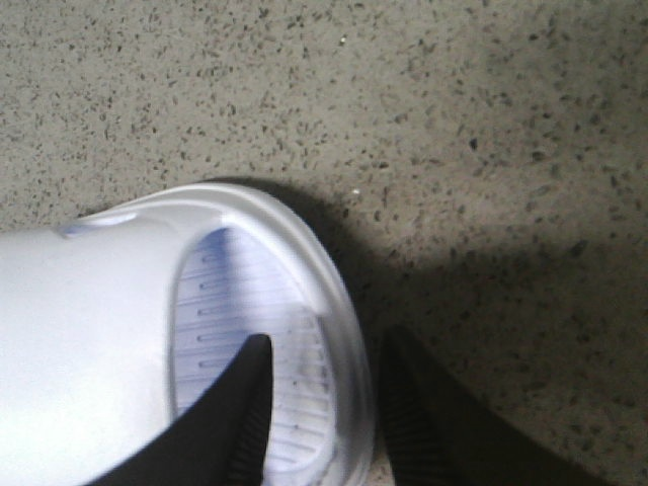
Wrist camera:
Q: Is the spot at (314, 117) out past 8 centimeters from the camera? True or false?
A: True
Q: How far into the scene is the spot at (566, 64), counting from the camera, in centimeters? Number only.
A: 13
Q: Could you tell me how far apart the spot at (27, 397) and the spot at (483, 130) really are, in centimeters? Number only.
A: 14
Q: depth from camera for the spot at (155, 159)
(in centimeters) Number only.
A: 19
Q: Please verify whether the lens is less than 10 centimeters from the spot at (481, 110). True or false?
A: False
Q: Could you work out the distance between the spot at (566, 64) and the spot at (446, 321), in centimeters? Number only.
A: 7
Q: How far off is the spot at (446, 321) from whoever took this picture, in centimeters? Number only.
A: 14
